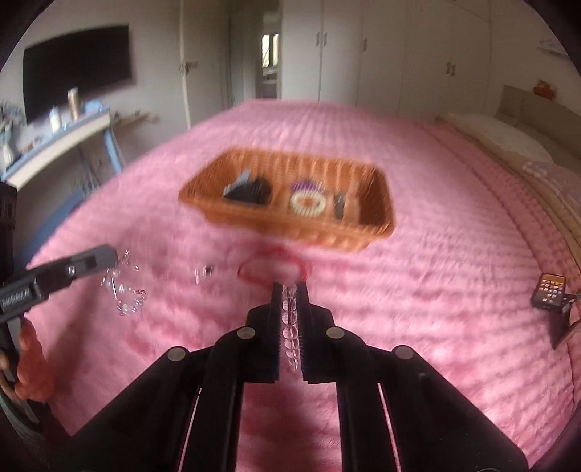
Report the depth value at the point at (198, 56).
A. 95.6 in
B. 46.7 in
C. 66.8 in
C
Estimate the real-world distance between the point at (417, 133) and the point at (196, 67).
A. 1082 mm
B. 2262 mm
B
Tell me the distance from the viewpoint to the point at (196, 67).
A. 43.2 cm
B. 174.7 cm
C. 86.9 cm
B
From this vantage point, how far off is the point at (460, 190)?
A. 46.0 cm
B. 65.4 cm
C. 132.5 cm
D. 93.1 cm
A
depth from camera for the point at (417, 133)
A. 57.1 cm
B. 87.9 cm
B
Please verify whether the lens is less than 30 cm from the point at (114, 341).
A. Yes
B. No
A
